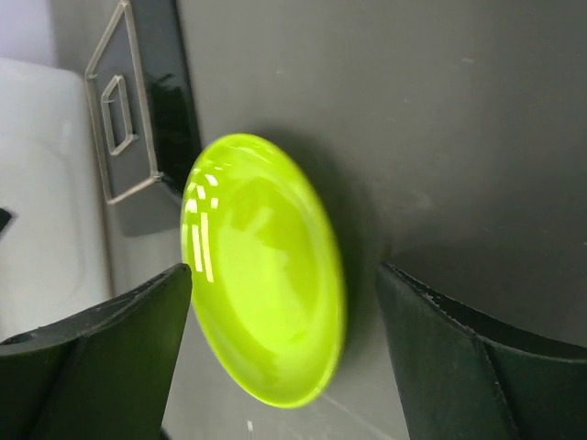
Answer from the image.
left or right of the jaws: the plate at x=260, y=247 left
What's the along-axis gap between the gripper tips and the plate at x=260, y=247? Use m. No need to be exact. roughly 0.04 m
